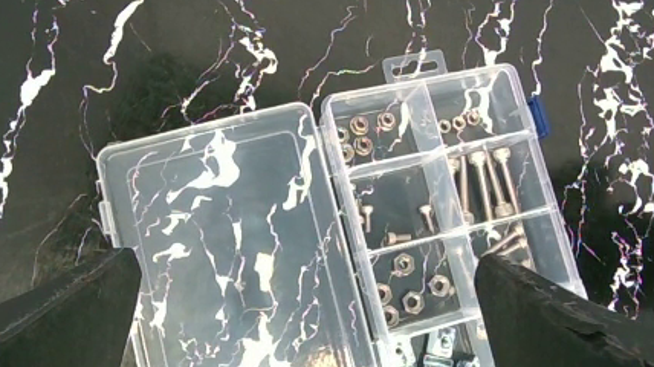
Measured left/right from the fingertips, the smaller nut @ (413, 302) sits 6 cm right.
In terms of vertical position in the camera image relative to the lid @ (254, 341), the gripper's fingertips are further up.
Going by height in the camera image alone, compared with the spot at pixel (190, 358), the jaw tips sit higher.
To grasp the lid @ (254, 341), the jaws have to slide left.
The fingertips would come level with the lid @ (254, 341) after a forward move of 9 cm.
